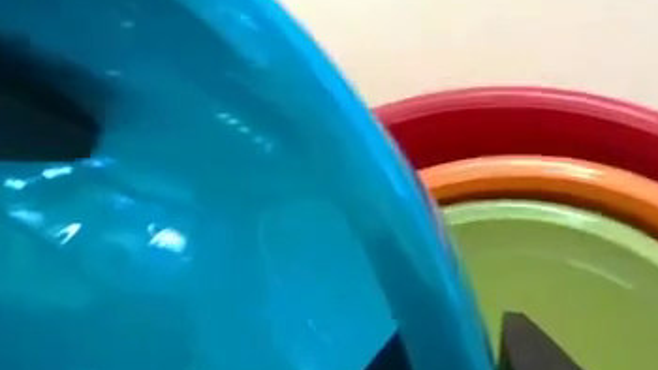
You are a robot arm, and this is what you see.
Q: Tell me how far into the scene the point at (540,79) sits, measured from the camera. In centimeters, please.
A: Maybe 35.1 centimeters.
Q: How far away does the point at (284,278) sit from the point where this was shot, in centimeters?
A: It's about 14.5 centimeters away.
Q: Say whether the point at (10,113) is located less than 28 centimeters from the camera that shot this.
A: yes
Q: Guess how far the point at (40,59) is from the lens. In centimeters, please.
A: It's roughly 14.0 centimeters from the lens.
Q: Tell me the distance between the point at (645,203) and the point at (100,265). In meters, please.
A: About 0.179 meters.
